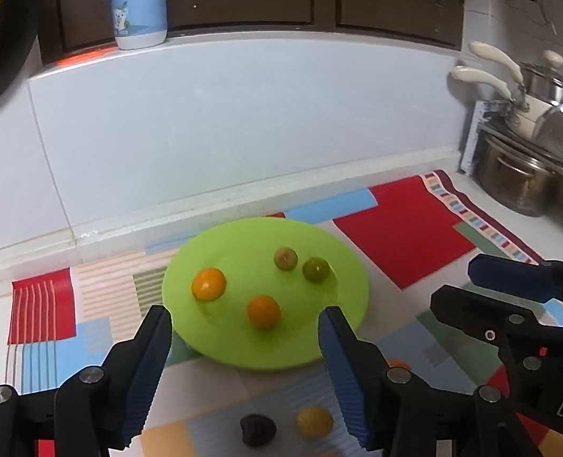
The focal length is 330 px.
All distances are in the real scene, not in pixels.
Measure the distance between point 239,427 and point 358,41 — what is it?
470 millimetres

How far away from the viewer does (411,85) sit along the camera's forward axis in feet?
1.52

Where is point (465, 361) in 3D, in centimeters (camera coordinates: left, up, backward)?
(-19.3, -13.4, -27.8)

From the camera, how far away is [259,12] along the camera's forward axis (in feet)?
1.19

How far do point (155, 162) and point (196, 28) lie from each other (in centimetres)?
17.8

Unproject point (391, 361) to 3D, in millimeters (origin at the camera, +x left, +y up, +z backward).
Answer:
(-109, -127, -283)

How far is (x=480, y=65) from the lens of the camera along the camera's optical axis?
0.51m

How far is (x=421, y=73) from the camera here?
0.46 metres

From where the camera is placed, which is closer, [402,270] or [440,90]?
[402,270]

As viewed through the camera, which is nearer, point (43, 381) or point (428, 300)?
point (43, 381)

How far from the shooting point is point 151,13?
259mm

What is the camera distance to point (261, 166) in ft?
1.39

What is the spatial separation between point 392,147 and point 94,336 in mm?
515

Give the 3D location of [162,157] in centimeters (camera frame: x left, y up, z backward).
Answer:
(13.5, 8.2, -34.8)

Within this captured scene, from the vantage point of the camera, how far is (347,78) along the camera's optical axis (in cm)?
40.5

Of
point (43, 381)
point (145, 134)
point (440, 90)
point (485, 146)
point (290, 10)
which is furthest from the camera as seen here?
point (485, 146)

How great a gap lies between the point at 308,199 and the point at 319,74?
0.18 meters

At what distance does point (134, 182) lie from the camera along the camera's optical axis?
0.35 metres

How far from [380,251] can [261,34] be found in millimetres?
314

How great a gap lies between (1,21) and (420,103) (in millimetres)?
585

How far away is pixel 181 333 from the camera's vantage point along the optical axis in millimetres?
279

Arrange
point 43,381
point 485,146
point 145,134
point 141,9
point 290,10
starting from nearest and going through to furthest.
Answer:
point 43,381 → point 141,9 → point 145,134 → point 290,10 → point 485,146

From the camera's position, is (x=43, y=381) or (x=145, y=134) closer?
(x=43, y=381)
